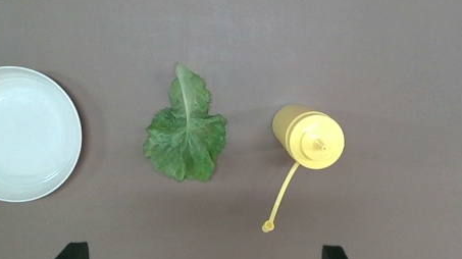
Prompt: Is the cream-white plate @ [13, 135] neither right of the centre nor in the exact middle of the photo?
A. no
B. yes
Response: B.

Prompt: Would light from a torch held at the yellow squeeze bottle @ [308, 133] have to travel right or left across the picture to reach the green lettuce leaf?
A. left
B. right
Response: A.

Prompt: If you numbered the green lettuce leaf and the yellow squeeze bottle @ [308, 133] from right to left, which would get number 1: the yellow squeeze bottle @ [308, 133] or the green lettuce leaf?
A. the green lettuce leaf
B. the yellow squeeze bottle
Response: B.

